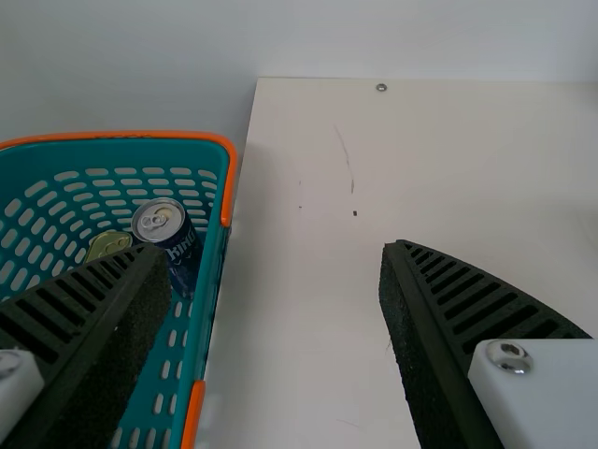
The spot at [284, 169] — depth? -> 41.9 cm
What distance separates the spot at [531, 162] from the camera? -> 41.4 cm
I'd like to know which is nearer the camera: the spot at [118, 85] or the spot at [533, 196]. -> The spot at [533, 196]
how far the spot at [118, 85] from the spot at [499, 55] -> 52.5 cm
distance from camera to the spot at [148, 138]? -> 39.7 cm
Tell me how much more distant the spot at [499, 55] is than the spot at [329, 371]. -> 16.1 cm
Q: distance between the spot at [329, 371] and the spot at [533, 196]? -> 28.6 cm
